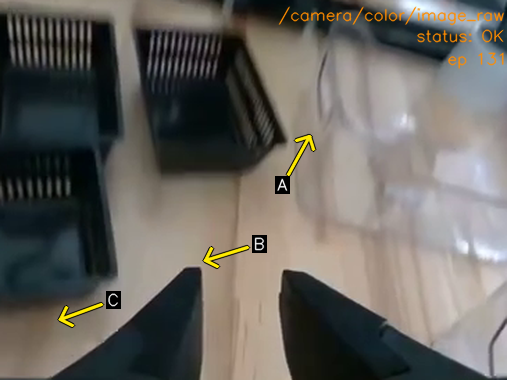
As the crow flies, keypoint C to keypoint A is 30.2 centimetres.
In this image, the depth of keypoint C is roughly 28.3 centimetres.
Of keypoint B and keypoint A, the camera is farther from keypoint A.
